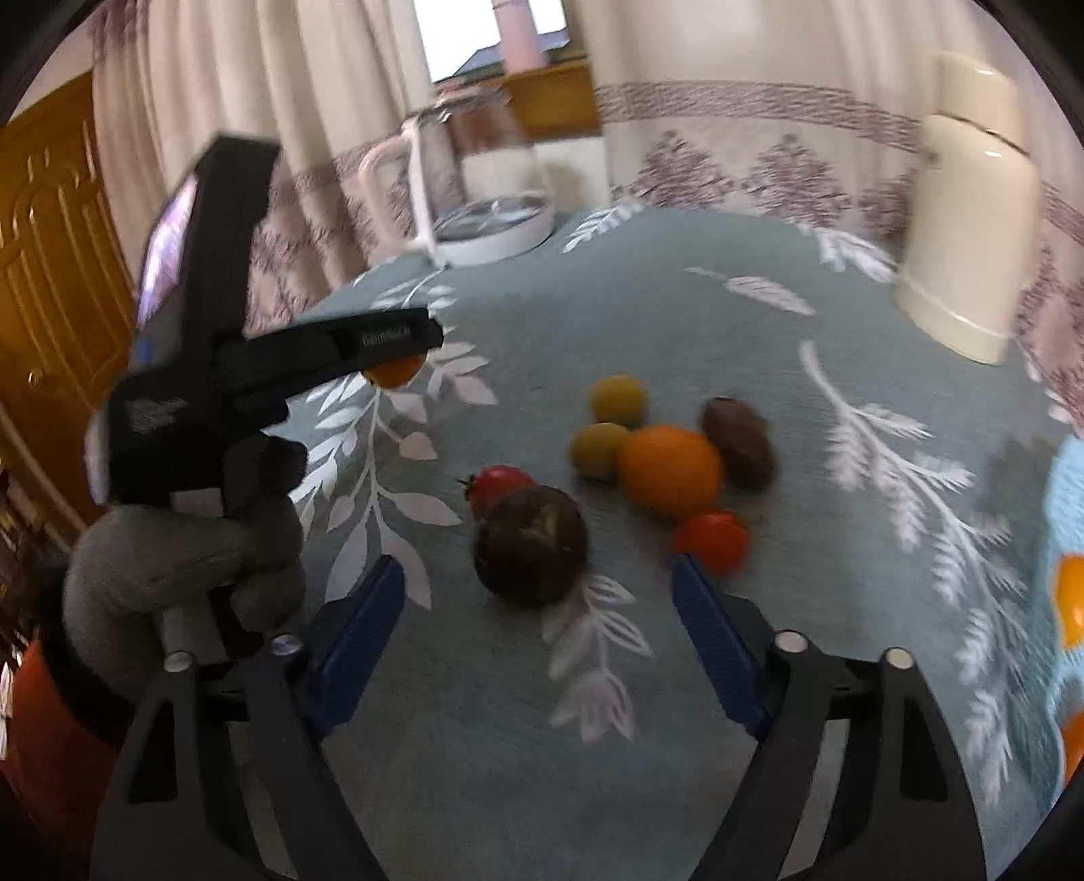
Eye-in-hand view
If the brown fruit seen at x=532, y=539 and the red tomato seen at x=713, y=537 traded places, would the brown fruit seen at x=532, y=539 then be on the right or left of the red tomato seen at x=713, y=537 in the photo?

Right

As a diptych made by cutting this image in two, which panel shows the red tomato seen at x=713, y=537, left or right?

Right

